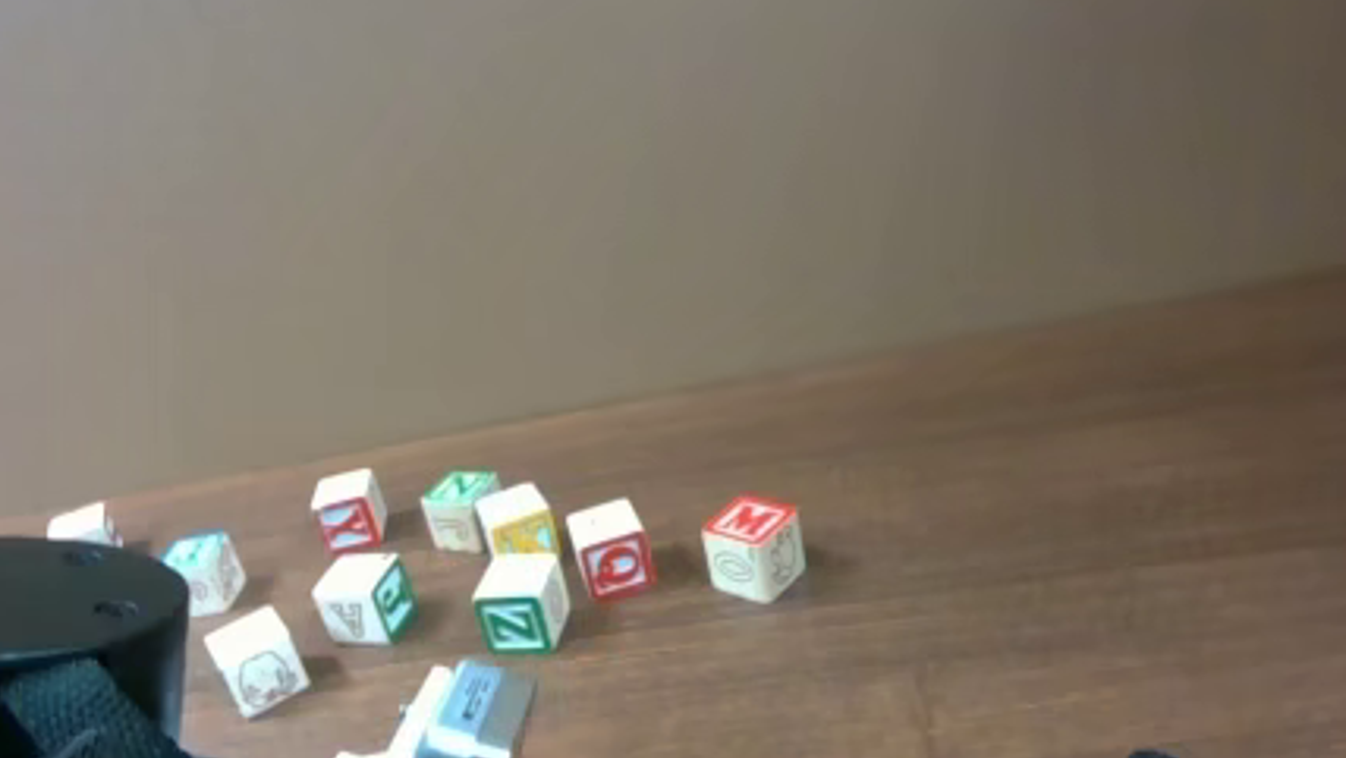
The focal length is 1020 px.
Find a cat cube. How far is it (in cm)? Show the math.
Location: (756, 551)
Endpoints: (744, 497), (763, 602)
Span in pixels = sqrt((763 - 744)**2 + (602 - 497)**2) = 107 px
Physical span ~ 4.6 cm
Distance from the camera = focal length * physical span / span in pixels = 1020 * 4.6 / 107 = 43.9 cm
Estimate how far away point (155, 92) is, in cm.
56.9
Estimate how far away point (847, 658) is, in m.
0.385
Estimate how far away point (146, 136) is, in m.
0.580
